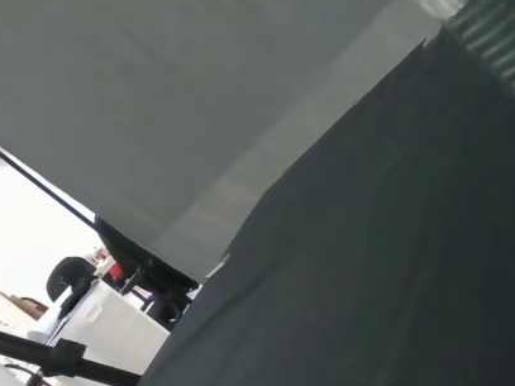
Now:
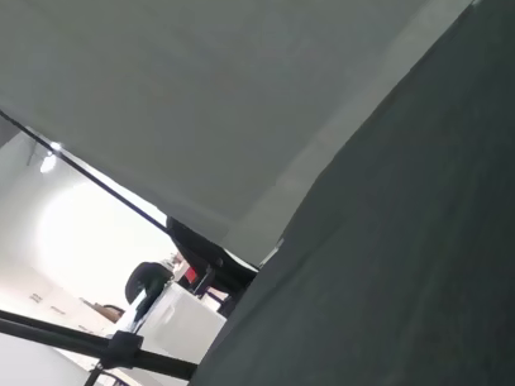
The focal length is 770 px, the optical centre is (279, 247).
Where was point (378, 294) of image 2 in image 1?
[343, 333]
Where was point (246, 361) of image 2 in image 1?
[198, 380]
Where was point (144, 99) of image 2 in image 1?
[83, 96]
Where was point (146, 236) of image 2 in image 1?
[67, 226]
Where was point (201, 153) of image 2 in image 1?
[138, 154]
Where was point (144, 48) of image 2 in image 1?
[87, 46]
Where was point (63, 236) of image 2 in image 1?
out of view
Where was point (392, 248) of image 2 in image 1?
[354, 289]
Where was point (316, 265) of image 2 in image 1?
[271, 290]
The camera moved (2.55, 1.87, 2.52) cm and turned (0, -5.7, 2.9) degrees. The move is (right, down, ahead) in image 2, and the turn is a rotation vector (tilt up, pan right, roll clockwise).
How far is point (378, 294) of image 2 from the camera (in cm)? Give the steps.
Match in image 1: (343, 333)
Lens distortion: small
Without the rotation = (343, 333) rotated by (0, 5.7, -2.9) degrees = (425, 329)
Parallax in x = 425 - 378 = 47 px
Pixels from centre = 425 - 279 = 146 px
Depth = (focal length · move right - pixels from centre · move ahead) / parallax = (770 · 2.55 - 146 · 2.52) / 47 = (1963.5 - 367.92) / 47 = 1595.58 / 47 = 33.9 cm
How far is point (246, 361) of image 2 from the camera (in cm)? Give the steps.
Match in image 1: (198, 380)
Lens distortion: small
Without the rotation = (198, 380) rotated by (0, 5.7, -2.9) degrees = (282, 381)
Parallax in x = 282 - 246 = 36 px
Pixels from centre = 282 - 279 = 3 px
Depth = (focal length · move right - pixels from centre · move ahead) / parallax = (770 · 2.55 - 3 · 2.52) / 36 = (1963.5 - 7.56) / 36 = 1955.94 / 36 = 54.3 cm
